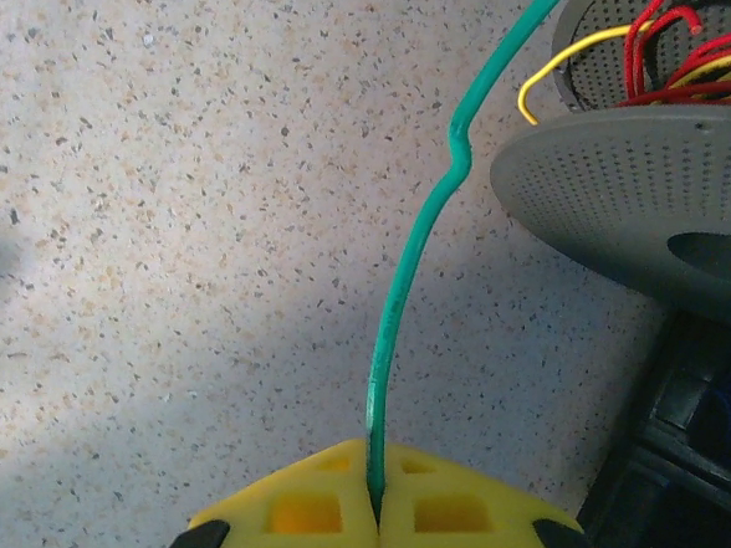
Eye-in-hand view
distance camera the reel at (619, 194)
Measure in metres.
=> About 0.157 m from the camera.
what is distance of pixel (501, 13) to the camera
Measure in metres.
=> The camera is 0.240 m from pixel (501, 13).
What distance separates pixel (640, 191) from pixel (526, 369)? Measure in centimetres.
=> ~14.4 cm
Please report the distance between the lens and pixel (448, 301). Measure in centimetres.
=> Estimated at 24.9 cm.
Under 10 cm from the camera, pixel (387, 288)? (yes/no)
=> no
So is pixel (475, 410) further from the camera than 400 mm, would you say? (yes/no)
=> no
